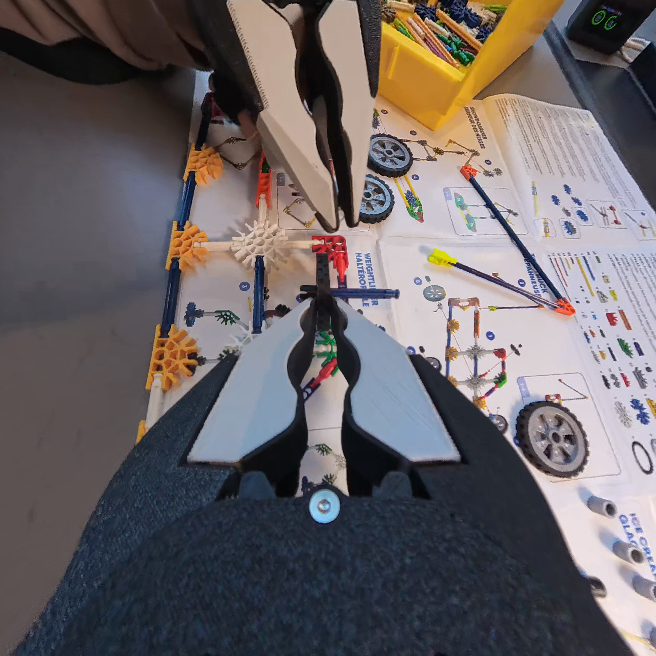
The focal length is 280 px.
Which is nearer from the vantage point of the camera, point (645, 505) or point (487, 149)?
point (645, 505)

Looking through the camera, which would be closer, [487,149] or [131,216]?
[131,216]

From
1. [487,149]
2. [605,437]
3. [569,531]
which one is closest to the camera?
[569,531]

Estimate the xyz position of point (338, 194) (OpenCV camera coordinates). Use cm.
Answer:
(0.6, -7.9, 16.3)

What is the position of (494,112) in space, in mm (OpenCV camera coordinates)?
(176, -228, 291)

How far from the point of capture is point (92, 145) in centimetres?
20.5

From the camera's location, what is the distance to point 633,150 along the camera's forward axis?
31.1cm

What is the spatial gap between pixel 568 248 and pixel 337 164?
22.4 cm

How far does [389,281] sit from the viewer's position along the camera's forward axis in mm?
201

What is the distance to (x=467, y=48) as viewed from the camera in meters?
0.319

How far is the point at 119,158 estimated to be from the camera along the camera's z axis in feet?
0.671

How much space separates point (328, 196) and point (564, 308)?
19.7 cm

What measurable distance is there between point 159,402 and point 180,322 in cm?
4.9

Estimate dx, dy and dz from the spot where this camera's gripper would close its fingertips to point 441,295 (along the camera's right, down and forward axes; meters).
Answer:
(0.085, -0.010, 0.053)

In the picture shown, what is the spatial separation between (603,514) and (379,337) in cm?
18.8

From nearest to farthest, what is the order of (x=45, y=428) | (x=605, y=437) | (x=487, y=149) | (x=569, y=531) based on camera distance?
1. (x=45, y=428)
2. (x=569, y=531)
3. (x=605, y=437)
4. (x=487, y=149)

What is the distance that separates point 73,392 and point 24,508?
5.3cm

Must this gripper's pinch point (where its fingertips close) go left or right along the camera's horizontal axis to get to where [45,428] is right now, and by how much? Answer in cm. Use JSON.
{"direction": "left", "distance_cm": 14.4}

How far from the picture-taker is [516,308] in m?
0.211

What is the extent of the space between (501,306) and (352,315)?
15.3 centimetres

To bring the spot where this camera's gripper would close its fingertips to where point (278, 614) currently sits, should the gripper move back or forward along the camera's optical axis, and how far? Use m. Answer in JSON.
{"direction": "back", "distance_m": 0.113}

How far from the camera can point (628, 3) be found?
0.343 metres

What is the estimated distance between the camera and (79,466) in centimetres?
13.7

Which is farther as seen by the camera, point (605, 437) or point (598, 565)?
point (605, 437)

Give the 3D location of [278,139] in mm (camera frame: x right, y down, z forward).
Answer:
(-24, -92, 135)

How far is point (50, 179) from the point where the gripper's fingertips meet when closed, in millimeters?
214

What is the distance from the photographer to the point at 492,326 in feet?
0.664
